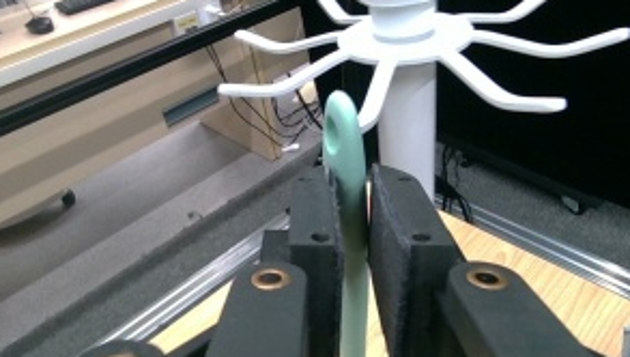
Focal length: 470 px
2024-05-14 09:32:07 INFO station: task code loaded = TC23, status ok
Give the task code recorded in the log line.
TC23
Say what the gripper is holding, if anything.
a pale green handle
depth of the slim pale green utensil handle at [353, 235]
0.12 m, roughly.
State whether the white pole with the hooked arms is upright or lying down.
upright
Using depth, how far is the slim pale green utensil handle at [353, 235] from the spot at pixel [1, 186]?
approx 1.43 m
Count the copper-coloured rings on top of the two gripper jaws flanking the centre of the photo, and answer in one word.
Two
